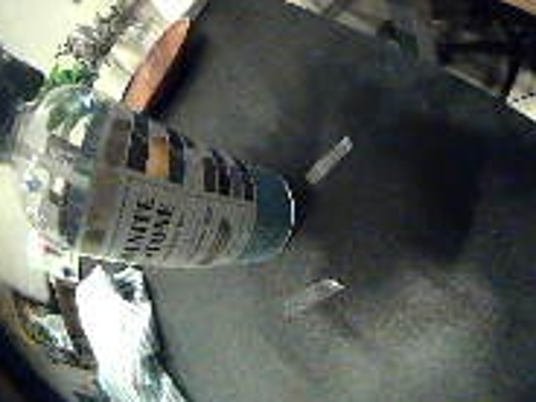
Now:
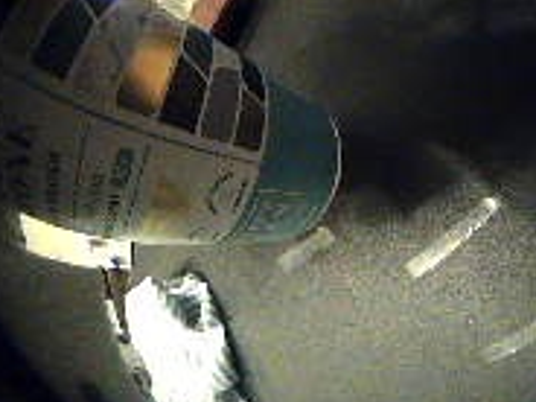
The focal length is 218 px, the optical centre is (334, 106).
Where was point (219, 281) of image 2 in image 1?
[151, 267]
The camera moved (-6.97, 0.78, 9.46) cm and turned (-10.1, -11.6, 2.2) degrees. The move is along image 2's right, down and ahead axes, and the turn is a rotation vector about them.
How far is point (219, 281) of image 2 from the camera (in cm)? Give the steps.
Same point in image 1: (151, 267)
Lens distortion: too large to triangulate
Depth by eye ≈ 15.1 cm
